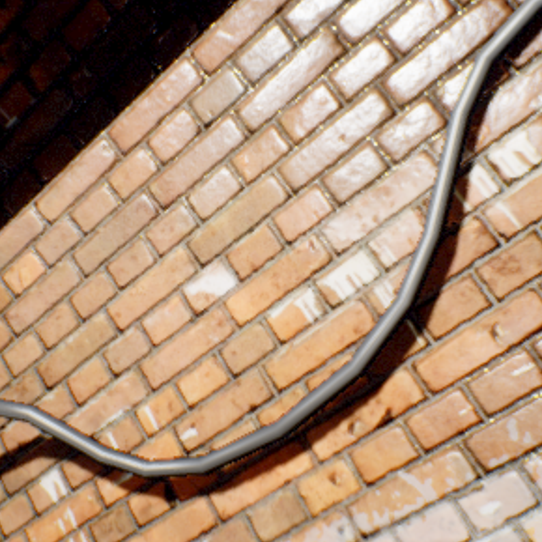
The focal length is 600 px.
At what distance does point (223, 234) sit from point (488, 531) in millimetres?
885

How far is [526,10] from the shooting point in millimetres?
1195

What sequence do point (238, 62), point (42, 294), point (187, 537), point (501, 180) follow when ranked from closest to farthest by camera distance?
point (501, 180) < point (238, 62) < point (187, 537) < point (42, 294)

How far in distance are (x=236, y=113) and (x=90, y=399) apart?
0.89 meters

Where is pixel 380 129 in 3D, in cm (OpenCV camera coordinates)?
(25, -33, 137)

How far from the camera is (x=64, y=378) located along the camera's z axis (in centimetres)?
172

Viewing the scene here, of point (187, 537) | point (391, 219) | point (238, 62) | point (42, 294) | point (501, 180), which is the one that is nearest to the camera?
point (501, 180)

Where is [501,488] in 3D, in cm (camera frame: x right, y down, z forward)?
(47, 44, 126)

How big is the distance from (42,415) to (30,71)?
91 cm

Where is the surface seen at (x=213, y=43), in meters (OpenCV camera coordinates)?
(-0.15, -0.57, 1.46)

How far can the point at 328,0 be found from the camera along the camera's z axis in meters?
1.38

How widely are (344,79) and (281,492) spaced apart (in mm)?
993

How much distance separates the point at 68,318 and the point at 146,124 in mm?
602

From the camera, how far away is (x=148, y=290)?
5.28 ft

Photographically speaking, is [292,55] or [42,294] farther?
[42,294]

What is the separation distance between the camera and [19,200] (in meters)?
1.69

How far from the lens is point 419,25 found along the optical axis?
4.34 ft

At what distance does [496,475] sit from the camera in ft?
4.16

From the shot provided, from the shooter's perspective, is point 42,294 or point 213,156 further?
point 42,294

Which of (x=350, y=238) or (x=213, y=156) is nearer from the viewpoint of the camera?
(x=350, y=238)

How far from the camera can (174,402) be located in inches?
62.5

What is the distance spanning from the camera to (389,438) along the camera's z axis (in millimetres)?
1361

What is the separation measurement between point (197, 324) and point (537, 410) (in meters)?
0.81
